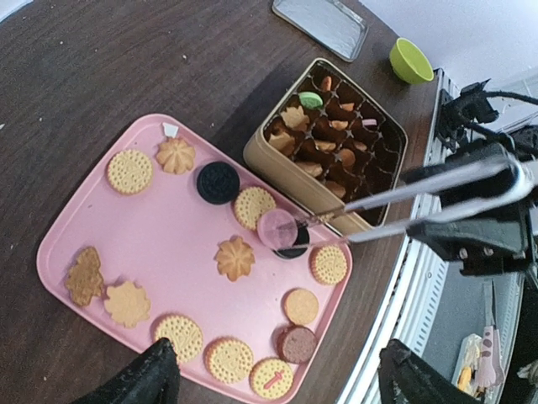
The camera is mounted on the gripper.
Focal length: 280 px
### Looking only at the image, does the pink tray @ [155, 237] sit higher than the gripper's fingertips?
yes

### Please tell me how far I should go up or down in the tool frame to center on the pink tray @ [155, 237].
down by 4.6 cm

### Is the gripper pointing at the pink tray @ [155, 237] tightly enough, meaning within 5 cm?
no

